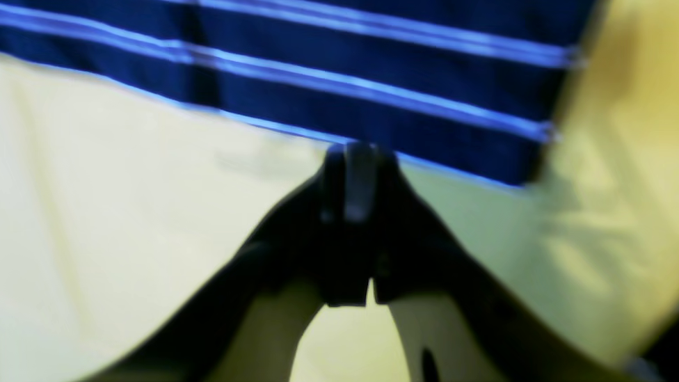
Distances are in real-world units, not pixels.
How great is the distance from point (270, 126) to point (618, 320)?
0.20m

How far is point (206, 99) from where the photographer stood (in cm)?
20.2

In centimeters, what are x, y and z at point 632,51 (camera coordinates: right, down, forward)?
(10.4, -5.0, 12.9)

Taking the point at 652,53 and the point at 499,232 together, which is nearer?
the point at 652,53

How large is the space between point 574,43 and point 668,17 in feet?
0.09

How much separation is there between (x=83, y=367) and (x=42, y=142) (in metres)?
0.25

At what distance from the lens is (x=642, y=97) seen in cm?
13.4

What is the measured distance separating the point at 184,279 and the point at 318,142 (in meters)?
0.15

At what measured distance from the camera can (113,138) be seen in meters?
0.23

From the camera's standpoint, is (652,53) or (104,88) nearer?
(652,53)

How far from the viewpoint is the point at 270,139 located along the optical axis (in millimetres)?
198

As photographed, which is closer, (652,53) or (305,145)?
(652,53)

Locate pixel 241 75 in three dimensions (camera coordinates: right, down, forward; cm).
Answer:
(-4.9, -5.7, 19.0)

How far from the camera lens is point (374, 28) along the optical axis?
15.7 centimetres

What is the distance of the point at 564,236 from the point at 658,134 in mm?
55

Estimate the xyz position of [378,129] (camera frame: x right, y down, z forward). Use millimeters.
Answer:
(18, -29, 176)

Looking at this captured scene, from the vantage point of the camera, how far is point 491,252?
184 mm

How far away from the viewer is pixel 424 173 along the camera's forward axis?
0.18 meters

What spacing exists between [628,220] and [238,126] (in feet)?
0.61

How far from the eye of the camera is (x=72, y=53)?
8.78 inches

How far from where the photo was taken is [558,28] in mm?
134
